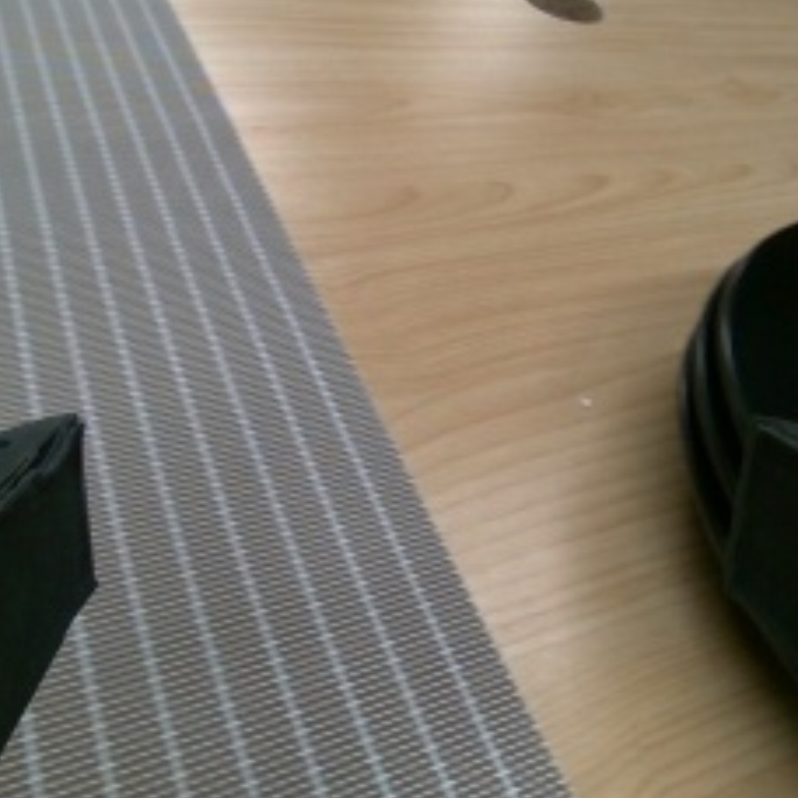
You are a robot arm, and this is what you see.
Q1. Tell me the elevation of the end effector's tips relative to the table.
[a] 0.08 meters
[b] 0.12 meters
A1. a

